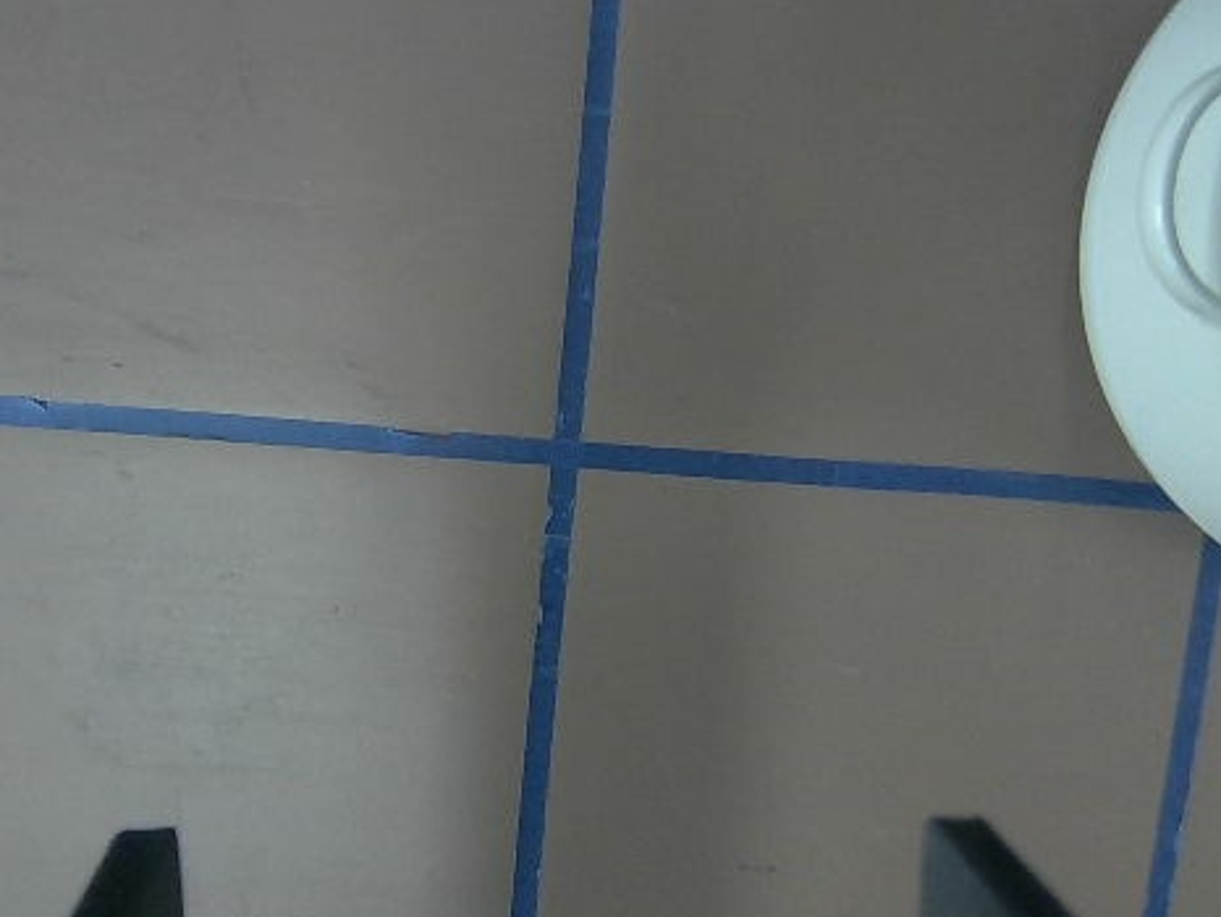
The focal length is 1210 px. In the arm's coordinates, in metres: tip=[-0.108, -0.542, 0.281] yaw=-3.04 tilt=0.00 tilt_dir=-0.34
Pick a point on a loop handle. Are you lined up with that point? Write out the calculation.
Loop handle: pixel (1217, 242)
Where the gripper would land: (485, 493)
Error right in the picture ≈ 0.192 m
Error up in the picture ≈ 0.084 m
Picture right, in the arm's axes = (cos(yaw), sin(yaw)) = (cos(-3.04), sin(-3.04)) = (-0.995, -0.101)
Picture up, in the arm's axes = (-sin(yaw), cos(yaw)) = (0.101, -0.995)
Move = error right × picture right + error up × picture up = 0.192 × (-0.995, -0.101) + 0.084 × (0.101, -0.995) = (-0.183, -0.103) m
Goal = tip + move = (-0.108, -0.542) + (-0.183, -0.103) = (-0.291, -0.645) m
Distance to move = √((-0.183)² + (-0.103)²) = 0.210 m
Lined up (within 0.02 m)? 0.210 ≥ 0.02, so no
